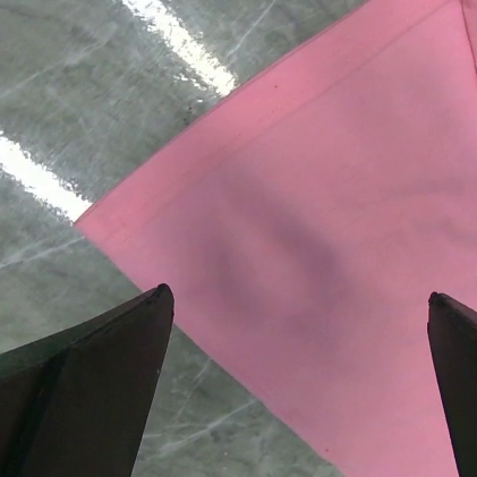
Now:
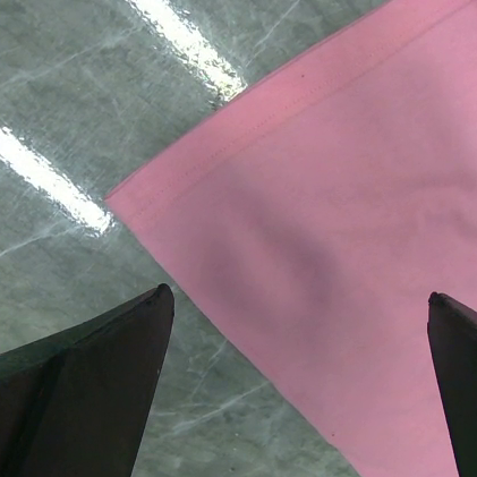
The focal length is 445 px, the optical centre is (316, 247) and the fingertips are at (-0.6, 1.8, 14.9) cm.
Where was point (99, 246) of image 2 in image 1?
[72, 270]
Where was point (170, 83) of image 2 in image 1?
[138, 99]
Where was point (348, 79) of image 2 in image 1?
[325, 87]
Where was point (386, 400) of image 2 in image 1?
[380, 412]
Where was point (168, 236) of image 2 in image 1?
[143, 257]
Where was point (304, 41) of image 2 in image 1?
[277, 49]
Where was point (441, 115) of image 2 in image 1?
[424, 118]
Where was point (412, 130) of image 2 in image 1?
[395, 136]
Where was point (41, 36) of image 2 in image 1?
out of view
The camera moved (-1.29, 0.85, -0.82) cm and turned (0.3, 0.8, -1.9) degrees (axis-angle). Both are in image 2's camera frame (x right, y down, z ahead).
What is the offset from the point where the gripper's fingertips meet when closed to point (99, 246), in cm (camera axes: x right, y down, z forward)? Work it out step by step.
In image 1: (72, 270)
Lens distortion: small
Corrected for the turn = (72, 270) rotated by (-0.3, -0.8, 1.9) degrees = (63, 264)
Parallax in x = 63 − 99 = -36 px
Pixels from centre = 63 − 316 = -253 px
Depth = (focal length × move right − pixels from centre × move ahead) ÷ parallax = (445 × (-1.29) − (-253) × (-0.82)) ÷ (-36) = (-574.05 − 207.46) ÷ (-36) = -781.51 ÷ (-36) = 21.7 cm
Right of the camera = (x − centre x) × depth ÷ focal length = (99 − 316) × 21.7 ÷ 445 = -10.6 cm
Down from the camera = (y − centre y) × depth ÷ focal length = (246 − 247) × 21.7 ÷ 445 = 0.0 cm
From the fingertips = (right, down, depth) − fingertips = (-10.6, 0.0, 21.7) − (-0.6, 1.8, 14.9) = (-10.0, -1.8, 6.8) cm
Would closing now pinch that exact spot? no
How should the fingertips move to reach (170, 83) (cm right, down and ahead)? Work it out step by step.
In image 1: (138, 99)
Lens distortion: small
Corrected for the turn = (138, 99) rotated by (-0.3, -0.8, 1.9) degrees = (136, 95)
Parallax in x = 136 − 170 = -34 px
Pixels from centre = 136 − 316 = -180 px
Depth = (focal length × move right − pixels from centre × move ahead) ÷ parallax = (445 × (-1.29) − (-180) × (-0.82)) ÷ (-34) = (-574.05 − 147.6) ÷ (-34) = -721.65 ÷ (-34) = 21.2 cm
Right of the camera = (x − centre x) × depth ÷ focal length = (170 − 316) × 21.2 ÷ 445 = -7.0 cm
Down from the camera = (y − centre y) × depth ÷ focal length = (83 − 247) × 21.2 ÷ 445 = -7.8 cm
From the fingertips = (right, down, depth) − fingertips = (-7.0, -7.8, 21.2) − (-0.6, 1.8, 14.9) = (-6.4, -9.6, 6.3) cm
Would closing now pinch that exact spot? no
